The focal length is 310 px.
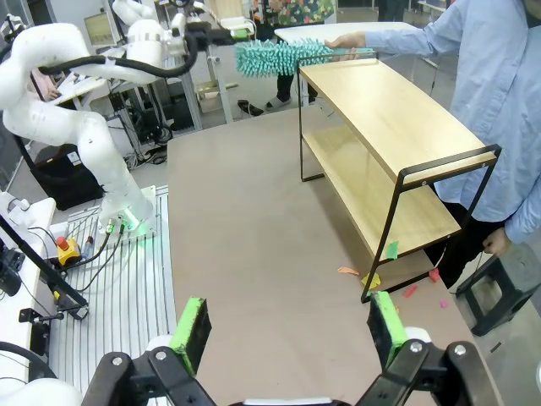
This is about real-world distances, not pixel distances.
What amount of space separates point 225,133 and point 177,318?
0.689 metres

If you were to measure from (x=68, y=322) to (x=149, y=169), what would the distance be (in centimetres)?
188.2

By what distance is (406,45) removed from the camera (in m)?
0.748

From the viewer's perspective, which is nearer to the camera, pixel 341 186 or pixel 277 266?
pixel 341 186

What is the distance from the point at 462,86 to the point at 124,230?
1104mm

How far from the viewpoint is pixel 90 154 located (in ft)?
2.302

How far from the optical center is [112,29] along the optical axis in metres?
2.201

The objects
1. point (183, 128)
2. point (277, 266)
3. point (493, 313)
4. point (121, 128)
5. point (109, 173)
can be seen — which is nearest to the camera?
point (277, 266)

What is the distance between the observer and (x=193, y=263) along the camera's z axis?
2.356 feet

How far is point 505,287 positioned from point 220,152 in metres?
1.300

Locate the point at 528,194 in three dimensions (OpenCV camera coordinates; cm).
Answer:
(61.6, -3.6, 53.6)

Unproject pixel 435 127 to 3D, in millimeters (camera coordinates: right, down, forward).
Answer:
(270, -134, 433)

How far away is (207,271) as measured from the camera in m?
0.700

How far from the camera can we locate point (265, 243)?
0.739 m

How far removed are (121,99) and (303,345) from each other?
2.291 metres

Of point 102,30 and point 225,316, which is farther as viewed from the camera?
point 102,30

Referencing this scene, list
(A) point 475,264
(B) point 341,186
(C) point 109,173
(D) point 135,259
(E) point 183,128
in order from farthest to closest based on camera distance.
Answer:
(E) point 183,128, (A) point 475,264, (D) point 135,259, (C) point 109,173, (B) point 341,186

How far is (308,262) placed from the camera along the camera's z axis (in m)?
0.691

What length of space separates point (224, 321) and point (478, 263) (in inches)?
62.38

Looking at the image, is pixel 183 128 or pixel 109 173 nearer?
pixel 109 173

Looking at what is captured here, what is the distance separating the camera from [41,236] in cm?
88.2

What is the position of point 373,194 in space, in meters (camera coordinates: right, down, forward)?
(0.209, -0.031, 0.593)

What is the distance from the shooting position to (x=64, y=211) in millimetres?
2270
